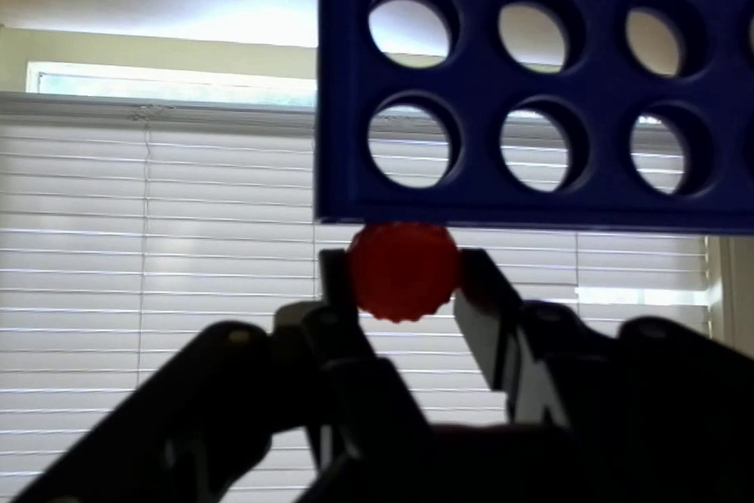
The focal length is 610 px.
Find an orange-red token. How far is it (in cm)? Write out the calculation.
Position in the image: (402, 251)
Endpoints: (402, 222), (402, 320)
Size in the image = 320 - 222 = 98 px
Real size ~ 2.6 cm
Distance = focal length * real size / size in the image = 610 * 2.6 / 98 = 16.2 cm
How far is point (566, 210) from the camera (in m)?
0.160
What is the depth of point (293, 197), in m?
0.715
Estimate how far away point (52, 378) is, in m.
0.657
